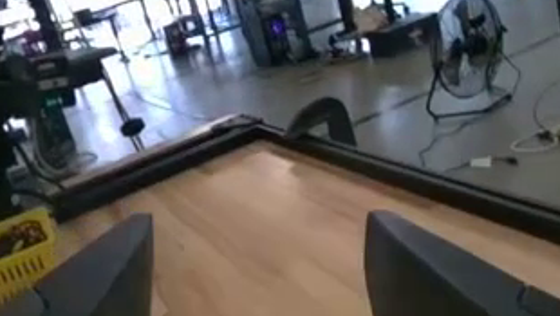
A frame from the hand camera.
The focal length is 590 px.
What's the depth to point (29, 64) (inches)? 22 inches
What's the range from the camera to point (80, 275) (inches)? 3 inches
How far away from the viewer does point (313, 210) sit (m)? 0.59 meters
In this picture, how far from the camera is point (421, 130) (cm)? 308 centimeters
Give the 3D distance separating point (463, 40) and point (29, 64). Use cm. 291 centimeters
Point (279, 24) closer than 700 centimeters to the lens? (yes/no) yes
